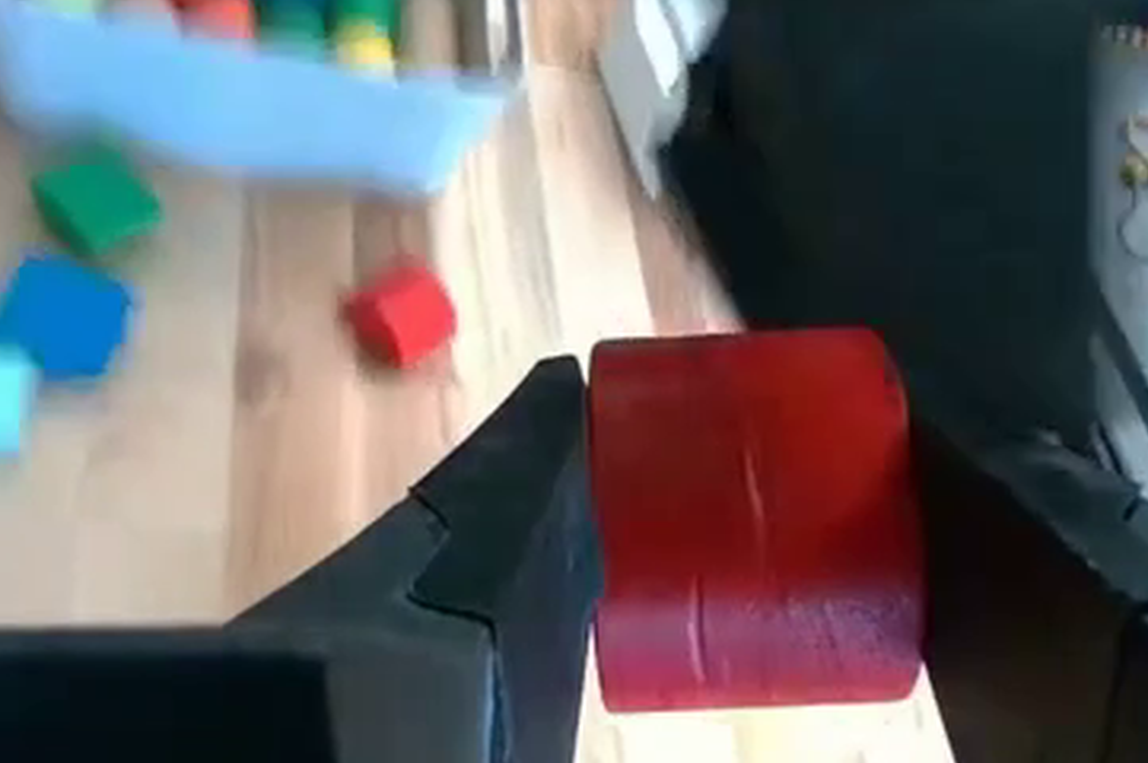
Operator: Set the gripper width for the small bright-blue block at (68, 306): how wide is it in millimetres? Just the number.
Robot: 40
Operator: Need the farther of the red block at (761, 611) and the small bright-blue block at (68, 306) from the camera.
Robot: small bright-blue block
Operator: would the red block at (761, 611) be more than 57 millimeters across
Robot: No
